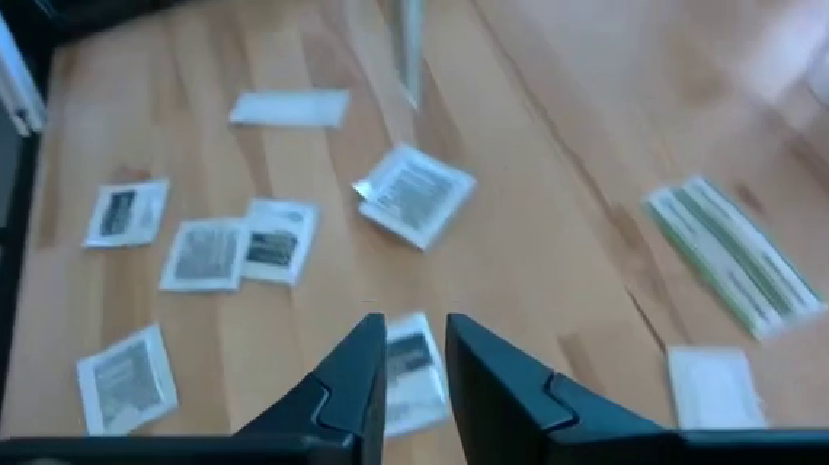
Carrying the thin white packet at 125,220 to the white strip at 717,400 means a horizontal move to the right in the frame.
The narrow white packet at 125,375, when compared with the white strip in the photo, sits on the left.
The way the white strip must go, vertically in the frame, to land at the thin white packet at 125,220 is up.
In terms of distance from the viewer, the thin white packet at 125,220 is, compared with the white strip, farther.
